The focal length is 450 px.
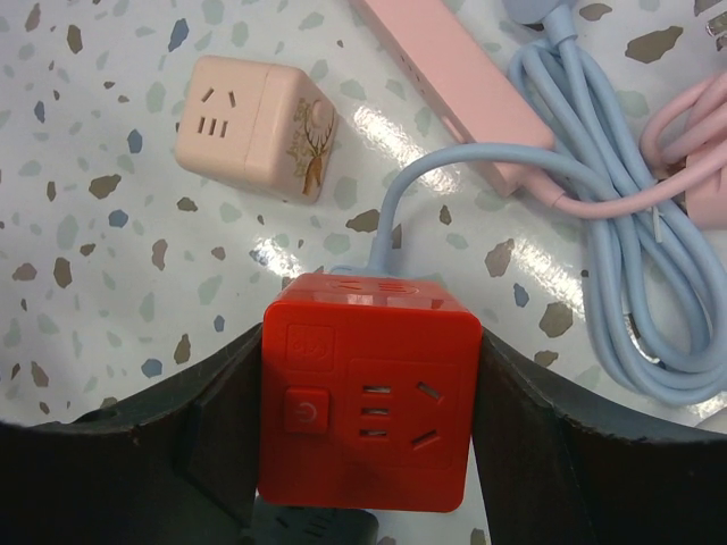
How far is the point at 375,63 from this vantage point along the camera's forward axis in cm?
24.7

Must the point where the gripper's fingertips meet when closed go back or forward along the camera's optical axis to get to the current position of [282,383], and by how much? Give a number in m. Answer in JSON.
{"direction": "back", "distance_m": 0.030}

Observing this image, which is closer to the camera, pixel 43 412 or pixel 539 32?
pixel 539 32

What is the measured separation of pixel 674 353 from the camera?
193 millimetres

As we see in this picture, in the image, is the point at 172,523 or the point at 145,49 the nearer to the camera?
the point at 172,523

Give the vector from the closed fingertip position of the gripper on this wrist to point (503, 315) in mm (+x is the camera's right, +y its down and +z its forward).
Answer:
(68, 0, 76)

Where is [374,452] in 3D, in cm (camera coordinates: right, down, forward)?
(0.0, 4.7, 12.0)

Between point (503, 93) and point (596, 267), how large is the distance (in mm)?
88

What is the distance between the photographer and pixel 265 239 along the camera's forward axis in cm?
26.2

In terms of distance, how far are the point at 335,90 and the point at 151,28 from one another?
0.457ft

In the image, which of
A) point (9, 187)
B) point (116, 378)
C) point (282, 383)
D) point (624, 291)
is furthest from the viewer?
point (9, 187)

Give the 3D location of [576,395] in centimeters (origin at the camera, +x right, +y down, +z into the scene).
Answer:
(4.0, 2.3, 8.6)

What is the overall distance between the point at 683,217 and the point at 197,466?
198 millimetres

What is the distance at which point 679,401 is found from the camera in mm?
195

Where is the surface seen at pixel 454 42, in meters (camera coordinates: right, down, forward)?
(0.036, -0.103, 0.192)

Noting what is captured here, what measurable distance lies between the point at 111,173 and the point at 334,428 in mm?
261

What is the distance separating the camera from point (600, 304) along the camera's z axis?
20.7 cm

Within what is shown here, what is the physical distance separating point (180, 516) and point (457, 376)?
7.2cm

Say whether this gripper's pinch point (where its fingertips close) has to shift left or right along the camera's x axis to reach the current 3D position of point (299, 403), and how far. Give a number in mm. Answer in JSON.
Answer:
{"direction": "left", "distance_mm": 18}

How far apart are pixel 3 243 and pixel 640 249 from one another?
1.319 feet

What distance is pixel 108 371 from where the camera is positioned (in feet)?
0.95

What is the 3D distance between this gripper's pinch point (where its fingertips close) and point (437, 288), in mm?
29

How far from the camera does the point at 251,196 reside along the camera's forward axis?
0.27 metres

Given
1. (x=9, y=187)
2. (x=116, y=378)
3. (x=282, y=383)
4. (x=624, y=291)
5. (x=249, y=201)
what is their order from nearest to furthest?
(x=282, y=383) → (x=624, y=291) → (x=249, y=201) → (x=116, y=378) → (x=9, y=187)

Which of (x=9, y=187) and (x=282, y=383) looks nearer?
(x=282, y=383)

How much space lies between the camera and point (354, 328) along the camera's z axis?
0.387ft

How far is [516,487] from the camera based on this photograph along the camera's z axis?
0.09 metres
